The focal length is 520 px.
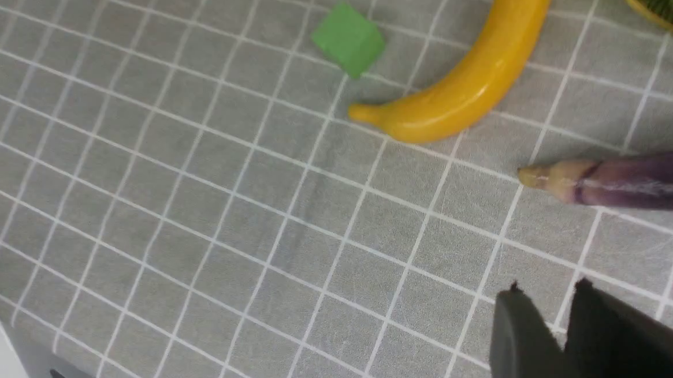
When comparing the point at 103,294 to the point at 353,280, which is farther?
the point at 103,294

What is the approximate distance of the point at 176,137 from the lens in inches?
17.03

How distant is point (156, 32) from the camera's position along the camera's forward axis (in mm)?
461

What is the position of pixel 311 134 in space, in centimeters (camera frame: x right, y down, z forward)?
(-1.9, -4.1, 39.6)

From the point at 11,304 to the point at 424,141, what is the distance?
37.8 cm

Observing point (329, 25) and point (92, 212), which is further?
point (92, 212)

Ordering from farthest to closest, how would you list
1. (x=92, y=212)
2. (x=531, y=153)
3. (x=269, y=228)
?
(x=92, y=212) > (x=269, y=228) > (x=531, y=153)

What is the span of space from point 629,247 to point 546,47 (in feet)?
0.467

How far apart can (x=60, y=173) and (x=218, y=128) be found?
0.155 meters

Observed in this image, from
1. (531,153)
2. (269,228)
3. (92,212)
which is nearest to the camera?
(531,153)

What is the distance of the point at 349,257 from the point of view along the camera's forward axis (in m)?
0.368

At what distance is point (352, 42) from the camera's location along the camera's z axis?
36.4 centimetres

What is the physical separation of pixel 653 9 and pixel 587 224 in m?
0.139

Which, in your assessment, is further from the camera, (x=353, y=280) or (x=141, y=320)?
(x=141, y=320)

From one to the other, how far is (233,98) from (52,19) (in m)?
0.216

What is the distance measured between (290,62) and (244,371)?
0.776 ft

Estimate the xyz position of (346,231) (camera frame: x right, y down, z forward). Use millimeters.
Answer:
(7, 31, 372)

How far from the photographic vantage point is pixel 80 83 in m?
0.476

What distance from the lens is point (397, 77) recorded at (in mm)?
384

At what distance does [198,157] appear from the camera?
42.2 centimetres

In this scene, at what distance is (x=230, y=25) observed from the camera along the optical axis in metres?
0.440

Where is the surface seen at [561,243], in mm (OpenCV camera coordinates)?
(141, 34, 327)

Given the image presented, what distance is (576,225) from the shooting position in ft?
1.070
